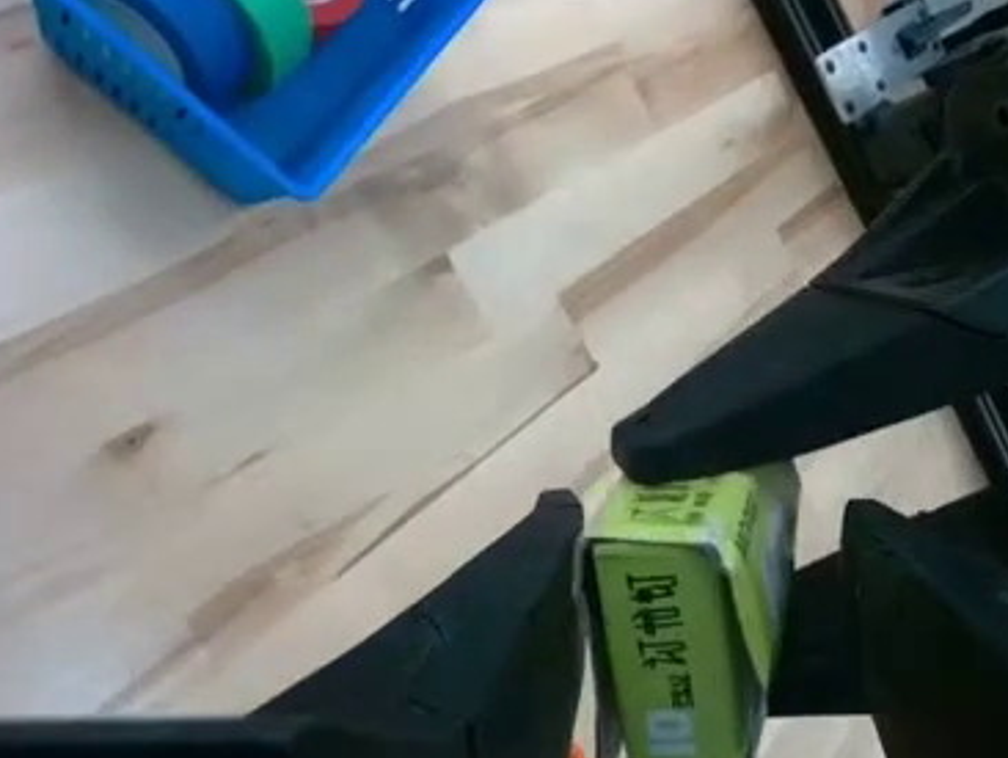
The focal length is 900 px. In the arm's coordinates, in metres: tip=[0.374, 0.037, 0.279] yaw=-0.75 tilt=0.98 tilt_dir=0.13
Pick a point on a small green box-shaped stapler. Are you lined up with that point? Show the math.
Small green box-shaped stapler: at (687, 627)
Going straight down, the gripper lands at: (718, 541)
Offset right in the picture ≈ -0.021 m
Offset up in the picture ≈ -0.013 m
Picture right, in the arm's axes = (cos(yaw), sin(yaw)) = (cos(-0.75), sin(-0.75)) = (0.732, -0.682)
Picture up, in the arm's axes = (-sin(yaw), cos(yaw)) = (0.682, 0.732)
Move = offset right * picture right + offset up * picture up = -0.021 * (0.732, -0.682) + (-0.013) * (0.682, 0.732) = (-0.024, 0.005) m
Goal = tip + move = (0.374, 0.037) + (-0.024, 0.005) = (0.350, 0.042) m
Distance to move = sqrt((-0.024)^2 + 0.005^2) = 0.025 m
Lined up (within 0.02 m)? 0.025 >= 0.02, so no
